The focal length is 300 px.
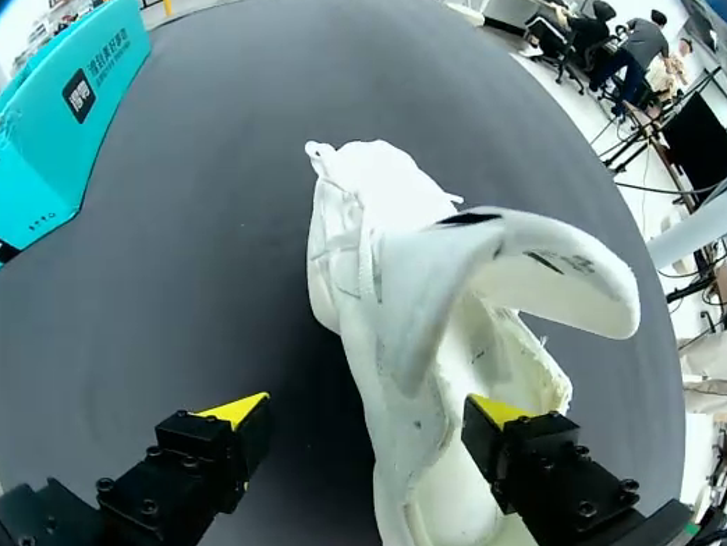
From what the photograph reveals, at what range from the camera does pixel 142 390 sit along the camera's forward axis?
15.2 centimetres

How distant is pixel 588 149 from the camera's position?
0.321 metres

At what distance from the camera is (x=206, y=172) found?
8.65 inches

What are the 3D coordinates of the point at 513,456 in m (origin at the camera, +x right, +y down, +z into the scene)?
(0.041, 0.050, 0.062)

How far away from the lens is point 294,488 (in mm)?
146

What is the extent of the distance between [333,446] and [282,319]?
88 mm

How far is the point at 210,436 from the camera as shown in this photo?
0.061m

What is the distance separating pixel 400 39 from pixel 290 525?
22.86 inches

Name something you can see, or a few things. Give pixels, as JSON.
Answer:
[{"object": "shoe", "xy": [400, 266]}]

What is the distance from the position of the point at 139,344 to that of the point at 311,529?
175 millimetres

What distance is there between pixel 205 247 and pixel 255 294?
5.7 cm

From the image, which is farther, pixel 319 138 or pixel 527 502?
pixel 319 138

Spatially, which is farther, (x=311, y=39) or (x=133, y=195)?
(x=311, y=39)

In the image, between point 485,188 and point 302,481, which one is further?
point 485,188

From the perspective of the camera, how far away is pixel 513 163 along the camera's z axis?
0.879 ft

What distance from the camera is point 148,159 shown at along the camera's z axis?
0.722ft

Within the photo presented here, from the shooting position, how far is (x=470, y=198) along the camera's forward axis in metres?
0.240

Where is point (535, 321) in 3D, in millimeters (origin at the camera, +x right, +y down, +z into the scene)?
(138, 37, 205)
